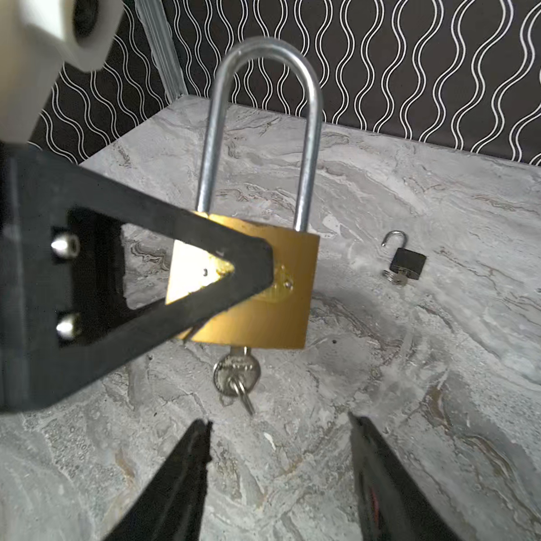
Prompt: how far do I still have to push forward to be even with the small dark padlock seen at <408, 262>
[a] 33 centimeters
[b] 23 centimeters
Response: b

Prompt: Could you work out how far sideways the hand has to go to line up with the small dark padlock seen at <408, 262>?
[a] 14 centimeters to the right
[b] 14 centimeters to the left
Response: a

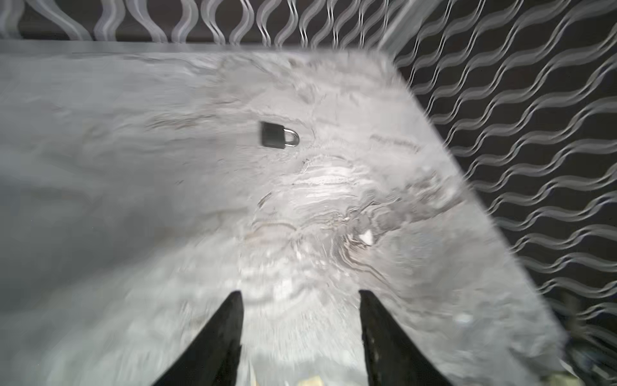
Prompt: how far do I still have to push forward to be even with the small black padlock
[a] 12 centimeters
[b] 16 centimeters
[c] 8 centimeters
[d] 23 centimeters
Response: d

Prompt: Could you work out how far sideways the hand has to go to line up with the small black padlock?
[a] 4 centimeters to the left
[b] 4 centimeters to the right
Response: a

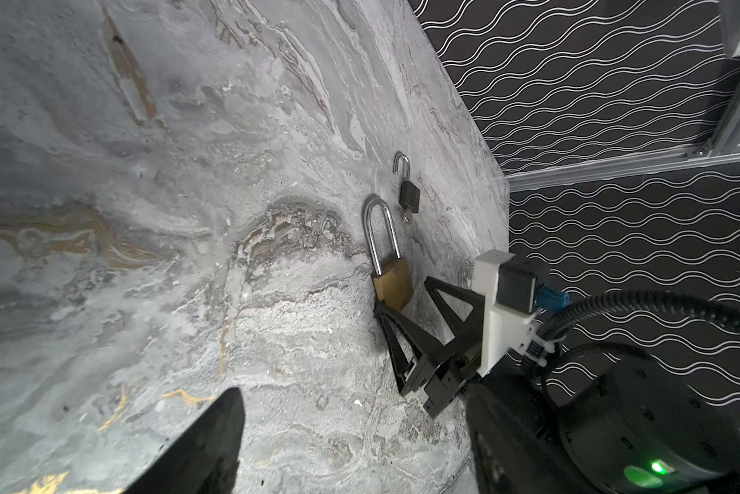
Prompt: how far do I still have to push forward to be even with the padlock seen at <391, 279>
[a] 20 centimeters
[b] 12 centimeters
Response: a

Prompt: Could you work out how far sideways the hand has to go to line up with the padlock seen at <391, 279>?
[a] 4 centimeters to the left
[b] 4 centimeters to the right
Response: b

